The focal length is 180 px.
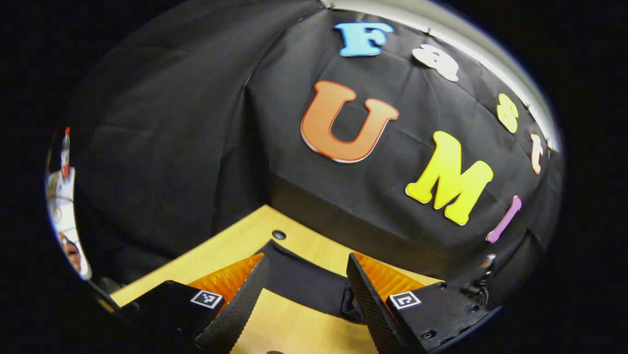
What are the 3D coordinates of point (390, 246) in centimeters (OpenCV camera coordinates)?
(30.6, 30.6, 58.6)

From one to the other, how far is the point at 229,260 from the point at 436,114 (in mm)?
857

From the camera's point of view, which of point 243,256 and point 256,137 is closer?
point 243,256

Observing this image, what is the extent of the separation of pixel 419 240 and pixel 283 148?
665mm

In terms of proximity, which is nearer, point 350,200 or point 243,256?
point 243,256

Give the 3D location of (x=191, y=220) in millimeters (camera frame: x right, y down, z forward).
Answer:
(-568, 222, 635)

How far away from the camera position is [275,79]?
58.1 cm

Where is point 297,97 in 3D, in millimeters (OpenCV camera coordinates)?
(-60, -338, 587)

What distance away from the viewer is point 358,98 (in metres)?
0.544

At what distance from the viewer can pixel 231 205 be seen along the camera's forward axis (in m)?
0.756

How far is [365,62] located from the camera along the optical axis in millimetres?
513

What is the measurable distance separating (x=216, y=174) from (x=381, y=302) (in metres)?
0.754

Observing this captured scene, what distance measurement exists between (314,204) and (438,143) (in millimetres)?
533

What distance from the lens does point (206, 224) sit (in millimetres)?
695

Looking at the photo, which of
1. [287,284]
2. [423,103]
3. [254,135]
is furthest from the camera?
[254,135]

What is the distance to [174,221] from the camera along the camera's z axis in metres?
0.573

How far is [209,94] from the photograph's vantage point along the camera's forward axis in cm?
48.9

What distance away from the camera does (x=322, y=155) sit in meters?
0.598

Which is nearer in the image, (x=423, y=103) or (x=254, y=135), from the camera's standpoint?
(x=423, y=103)

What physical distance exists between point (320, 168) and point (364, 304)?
54.3 centimetres

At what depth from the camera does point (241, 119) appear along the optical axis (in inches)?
24.80

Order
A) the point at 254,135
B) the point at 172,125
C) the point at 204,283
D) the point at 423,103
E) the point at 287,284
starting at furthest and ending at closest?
the point at 254,135, the point at 423,103, the point at 172,125, the point at 287,284, the point at 204,283

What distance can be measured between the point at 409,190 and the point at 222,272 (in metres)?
0.600
